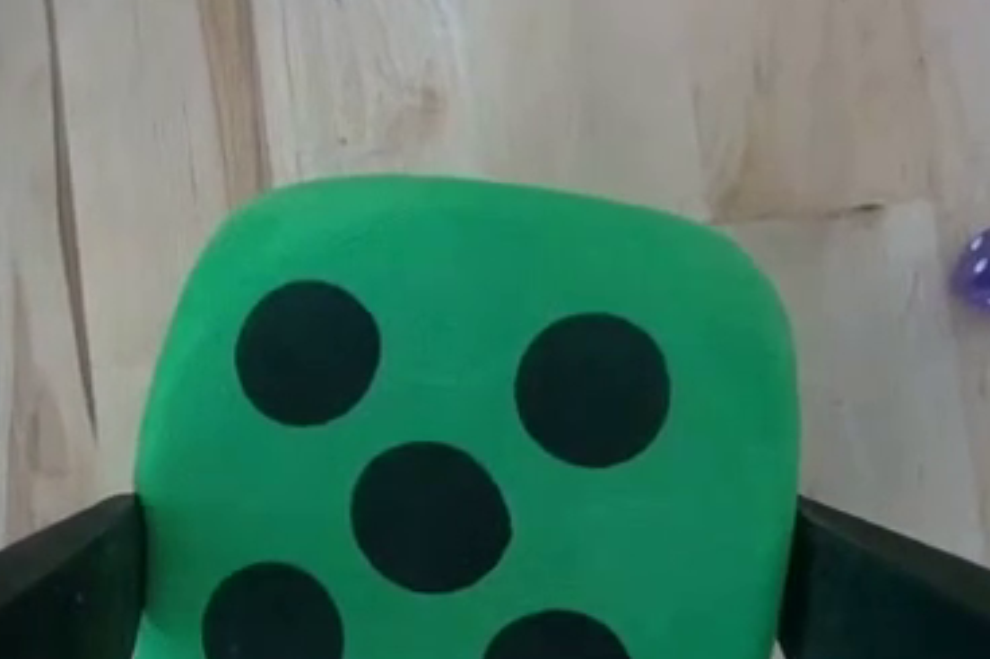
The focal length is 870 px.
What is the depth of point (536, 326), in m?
0.10
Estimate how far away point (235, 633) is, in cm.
10.0
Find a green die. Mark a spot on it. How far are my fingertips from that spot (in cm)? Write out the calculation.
Where the fingertips would meet: pixel (459, 525), depth: about 11.0 cm
Green die: pixel (469, 445), depth: about 9.8 cm
Ahead = object depth - fingertip depth = 9.8 - 11.0 = -1.2 cm
Right of the fingertips: about 0.0 cm
Down from the fingertips: about -1.1 cm
Distance = sqrt(ahead^2 + right^2 + down^2) = sqrt((-1.2)^2 + 0.0^2 + (-1.1)^2) = 1.6 cm
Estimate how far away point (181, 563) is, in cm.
10.2
